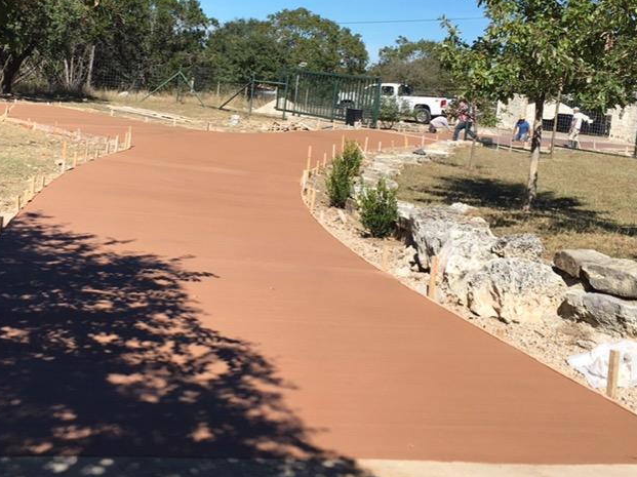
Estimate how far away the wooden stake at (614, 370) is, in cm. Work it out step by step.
Edges: (615, 348), (611, 397)
Real size ≈ 35.1 cm
Size in pixels = √((615 - 611)² + (397 - 348)²) = 49 px
Focal length ≈ 750 px
Depth = focal length · real size / size in pixels = 750 · 35.1 / 49 = 537.2 cm
